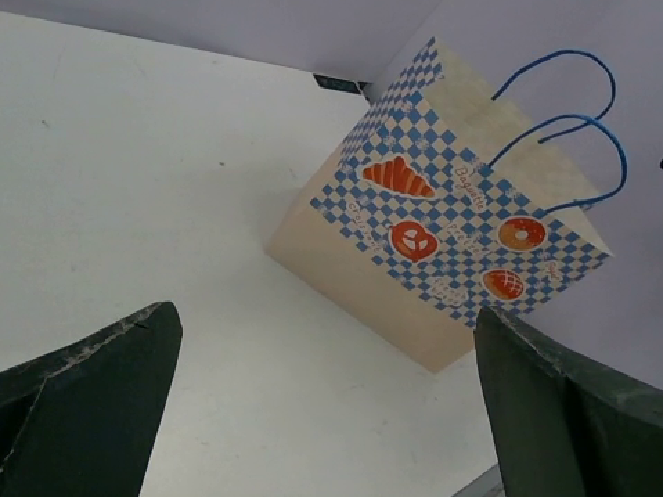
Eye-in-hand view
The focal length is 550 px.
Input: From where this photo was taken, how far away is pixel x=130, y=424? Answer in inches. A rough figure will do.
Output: 5 in
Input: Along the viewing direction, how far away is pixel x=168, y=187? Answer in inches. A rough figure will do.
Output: 25 in
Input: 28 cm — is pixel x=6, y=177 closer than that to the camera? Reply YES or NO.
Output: NO
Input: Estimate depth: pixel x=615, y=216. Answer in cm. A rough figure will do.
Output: 79 cm
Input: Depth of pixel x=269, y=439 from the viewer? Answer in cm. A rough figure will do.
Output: 53 cm
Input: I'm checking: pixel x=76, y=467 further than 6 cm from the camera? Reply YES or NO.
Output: YES
